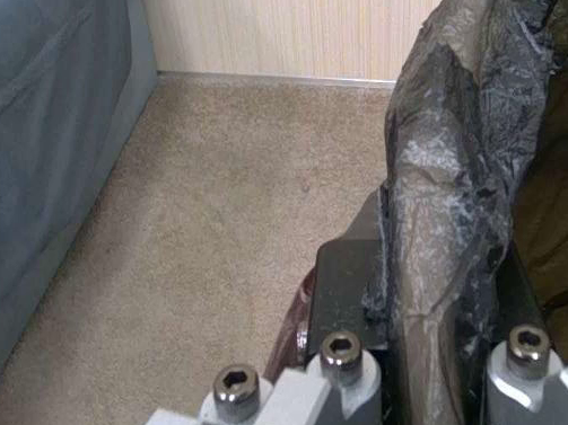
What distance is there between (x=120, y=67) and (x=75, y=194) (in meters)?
0.18

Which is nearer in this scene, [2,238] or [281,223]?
[2,238]

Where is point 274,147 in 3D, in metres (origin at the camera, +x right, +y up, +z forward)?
(-0.011, 0.078, 0.884)

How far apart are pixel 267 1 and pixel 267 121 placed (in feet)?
0.48

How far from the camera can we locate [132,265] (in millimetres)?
781

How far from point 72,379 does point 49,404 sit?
0.03m

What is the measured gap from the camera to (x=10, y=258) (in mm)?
631

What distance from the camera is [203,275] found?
75.4 cm

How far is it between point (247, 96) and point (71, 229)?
329 millimetres

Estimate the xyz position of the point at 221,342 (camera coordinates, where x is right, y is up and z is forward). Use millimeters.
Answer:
(-72, -118, 691)

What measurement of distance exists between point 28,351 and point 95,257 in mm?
122

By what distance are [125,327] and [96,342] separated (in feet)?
0.12

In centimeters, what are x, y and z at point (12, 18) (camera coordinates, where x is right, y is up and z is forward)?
(-28.4, 15.6, 62.3)

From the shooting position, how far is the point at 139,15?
0.93 metres

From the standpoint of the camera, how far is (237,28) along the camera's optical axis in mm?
943

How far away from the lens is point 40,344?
0.72 meters

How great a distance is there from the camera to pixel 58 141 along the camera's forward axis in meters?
0.70

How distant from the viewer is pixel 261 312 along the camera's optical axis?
708 millimetres

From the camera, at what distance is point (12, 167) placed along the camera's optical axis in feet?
2.05
